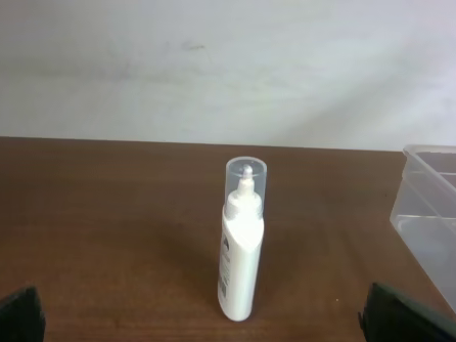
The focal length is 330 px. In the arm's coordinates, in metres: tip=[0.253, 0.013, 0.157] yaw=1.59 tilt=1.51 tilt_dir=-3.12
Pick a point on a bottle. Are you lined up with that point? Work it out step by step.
Bottle: pixel (242, 241)
Where the gripper would land if lowered vertically: below the picture
Offset right in the picture ≈ 0.029 m
Offset up in the picture ≈ 0.123 m
Picture right, in the arm's axes = (cos(yaw), sin(yaw)) = (cos(1.59), sin(1.59)) = (-0.019, 1.000)
Picture up, in the arm's axes = (-sin(yaw), cos(yaw)) = (-1.000, -0.019)
Move = offset right × picture right + offset up × picture up = 0.029 × (-0.019, 1.000) + 0.123 × (-1.000, -0.019) = (-0.124, 0.027) m
Target = tip + move = (0.253, 0.013) + (-0.124, 0.027) = (0.129, 0.040) m
Length of the move = √((-0.124)² + 0.027²) = 0.127 m
Lined up (within 0.02 m)? 0.127 ≥ 0.02, so no
